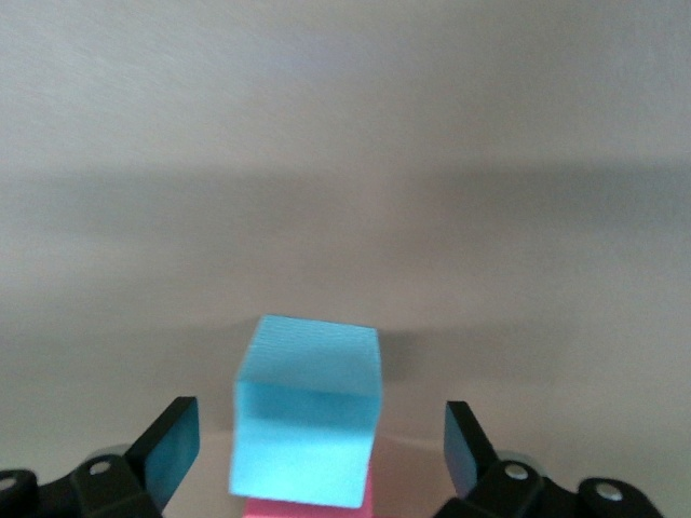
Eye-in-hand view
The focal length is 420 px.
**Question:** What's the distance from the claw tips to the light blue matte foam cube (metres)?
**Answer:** 0.015 meters

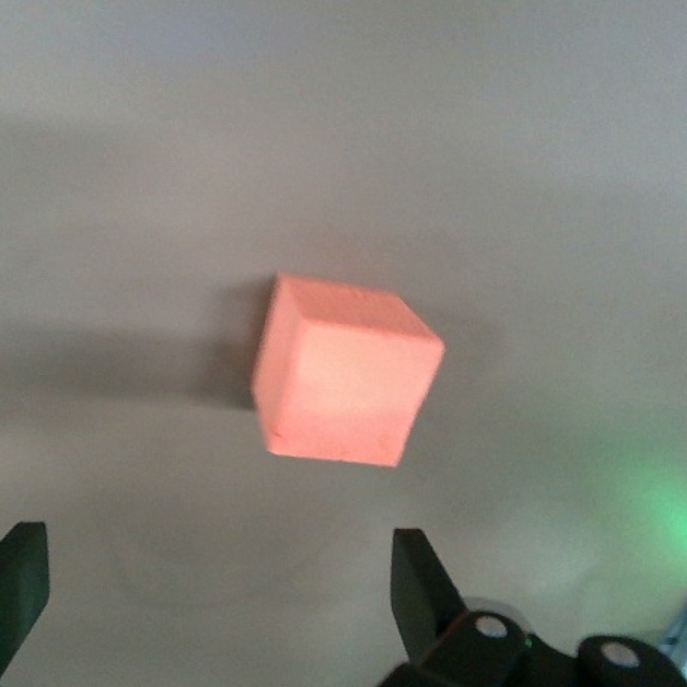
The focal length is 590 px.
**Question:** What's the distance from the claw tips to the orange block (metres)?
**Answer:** 0.097 meters

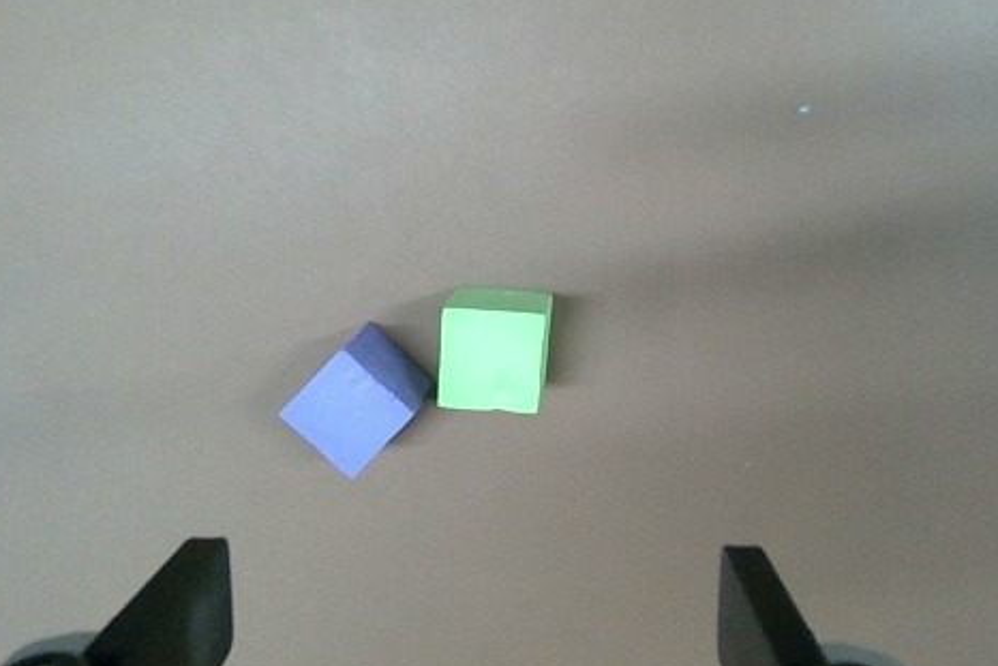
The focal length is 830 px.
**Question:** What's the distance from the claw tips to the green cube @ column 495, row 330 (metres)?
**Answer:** 0.315 meters

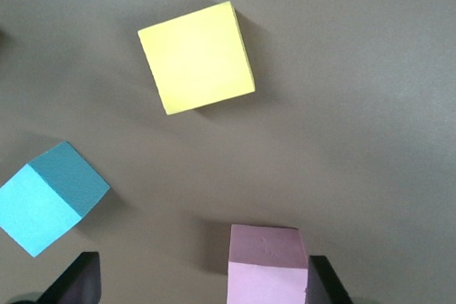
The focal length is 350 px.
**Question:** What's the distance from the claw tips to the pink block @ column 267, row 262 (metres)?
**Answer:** 0.129 meters

